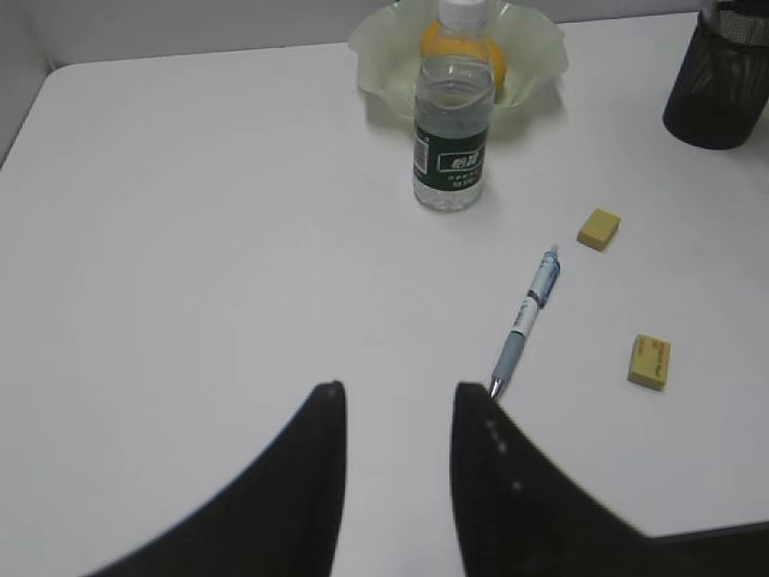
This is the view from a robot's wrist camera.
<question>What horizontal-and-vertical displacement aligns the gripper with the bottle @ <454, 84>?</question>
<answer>Translate 0.045 metres to the right and 0.042 metres up.</answer>
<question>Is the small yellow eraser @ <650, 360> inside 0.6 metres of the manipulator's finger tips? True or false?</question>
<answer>true</answer>
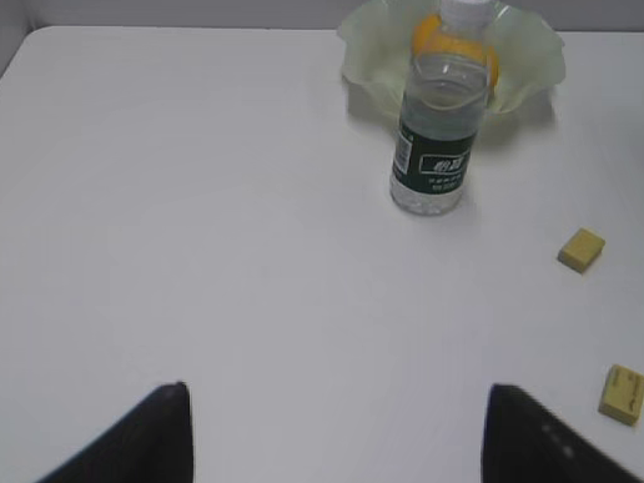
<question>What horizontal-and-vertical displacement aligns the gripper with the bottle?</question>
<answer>Translate 0.080 metres to the right and 0.026 metres up.</answer>
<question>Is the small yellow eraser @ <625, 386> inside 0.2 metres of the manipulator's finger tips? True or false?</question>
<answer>false</answer>
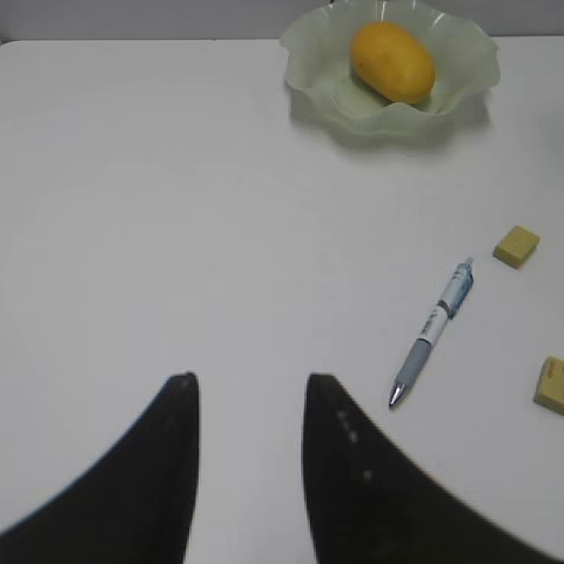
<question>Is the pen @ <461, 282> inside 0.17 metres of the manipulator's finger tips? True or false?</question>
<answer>false</answer>
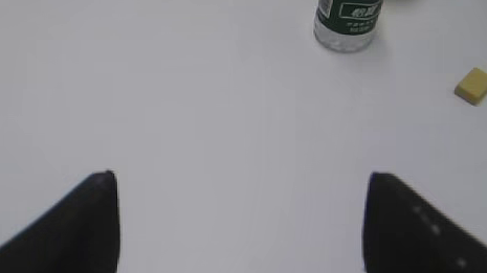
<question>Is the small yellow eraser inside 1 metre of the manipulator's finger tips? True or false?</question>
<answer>true</answer>
